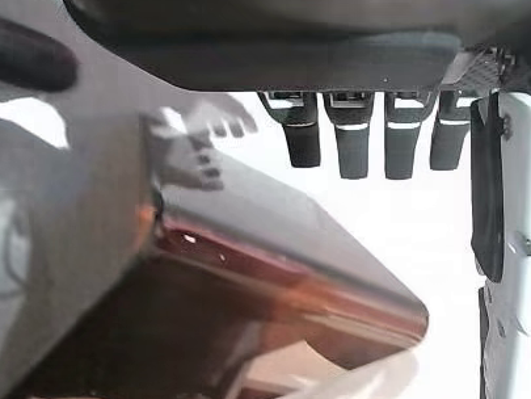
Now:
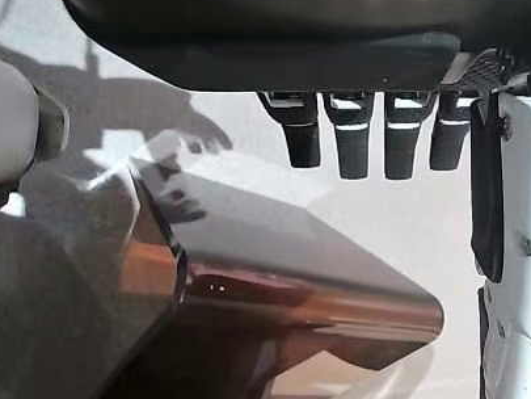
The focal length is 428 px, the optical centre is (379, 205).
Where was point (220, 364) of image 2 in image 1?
[191, 331]
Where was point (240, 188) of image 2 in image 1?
[251, 164]
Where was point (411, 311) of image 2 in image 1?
[397, 314]
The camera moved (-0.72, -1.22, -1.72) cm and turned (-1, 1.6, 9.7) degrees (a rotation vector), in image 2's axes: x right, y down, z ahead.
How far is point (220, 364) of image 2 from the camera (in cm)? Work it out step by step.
Match in image 1: (191, 331)
Lens distortion: small
With the camera's turn undone = (191, 331) rotated by (1, -1.6, -9.7) degrees = (201, 355)
Disparity in x = 201 - 220 = -19 px
Pixels from centre = 201 - 379 = -178 px
Depth = (focal length * move right - pixels from centre * move ahead) / disparity = (428 * (-0.72) - (-178) * (-1.72)) / (-19) = (-308.16 - 306.16) / (-19) = -614.32 / (-19) = 32.3 cm
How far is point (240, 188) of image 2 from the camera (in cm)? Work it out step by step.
Match in image 1: (251, 164)
Lens distortion: small
With the camera's turn undone = (251, 164) rotated by (1, -1.6, -9.7) degrees = (232, 179)
Disparity in y = 179 - 188 = -9 px, too small to triangulate
Depth: about 65.4 cm
